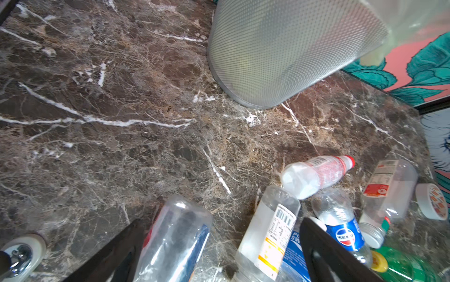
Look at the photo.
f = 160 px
- Gust hitting the blue-labelled bottle at (330, 202) on its outward-facing side: would it move right or left in the photo?
- left
- From the wrist camera's view, on which side of the gripper, right or left, could another object sit without sharing the blue-labelled bottle at (330, 202)'s side?
- left
